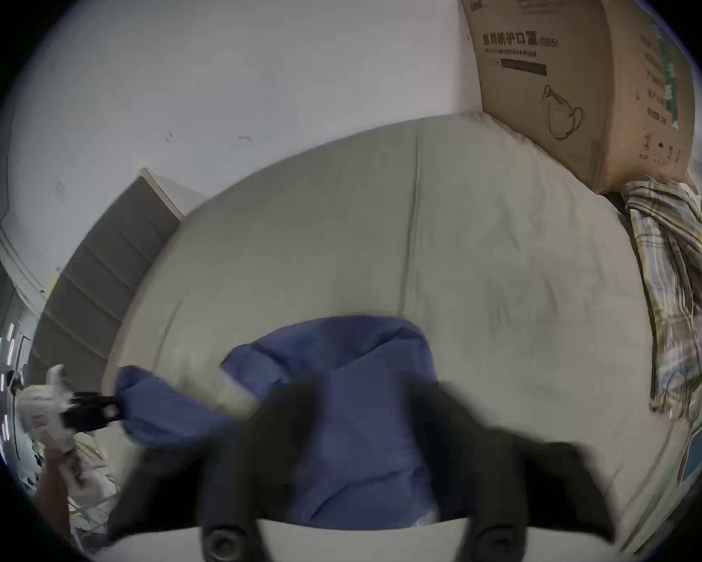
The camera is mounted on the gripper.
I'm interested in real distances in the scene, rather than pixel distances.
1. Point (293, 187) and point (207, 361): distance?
~46.2cm.
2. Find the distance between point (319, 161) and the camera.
~62.5cm.
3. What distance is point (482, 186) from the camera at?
~31.9cm.
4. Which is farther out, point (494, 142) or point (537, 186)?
Point (494, 142).
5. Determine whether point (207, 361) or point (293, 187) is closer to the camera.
Point (207, 361).
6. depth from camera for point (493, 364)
~17.1cm.
